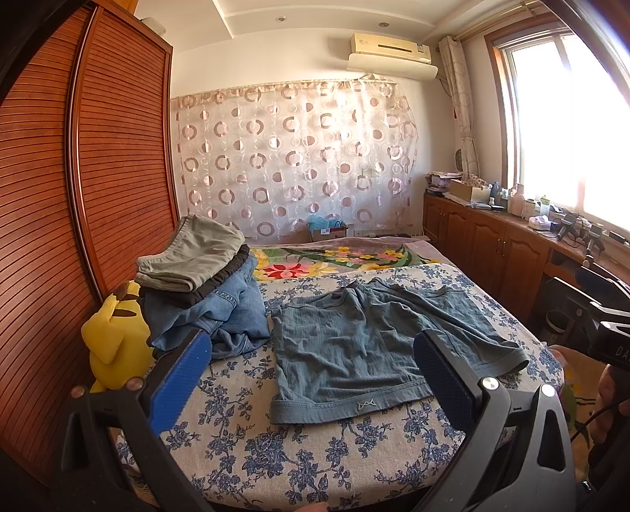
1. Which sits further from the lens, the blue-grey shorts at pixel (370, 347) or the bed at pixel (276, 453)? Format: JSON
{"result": "blue-grey shorts"}
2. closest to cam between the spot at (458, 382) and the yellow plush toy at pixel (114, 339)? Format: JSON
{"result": "spot at (458, 382)"}
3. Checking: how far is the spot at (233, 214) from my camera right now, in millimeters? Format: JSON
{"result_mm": 2138}
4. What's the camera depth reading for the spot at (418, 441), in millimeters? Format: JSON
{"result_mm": 196}
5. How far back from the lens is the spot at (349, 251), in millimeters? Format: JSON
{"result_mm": 1461}
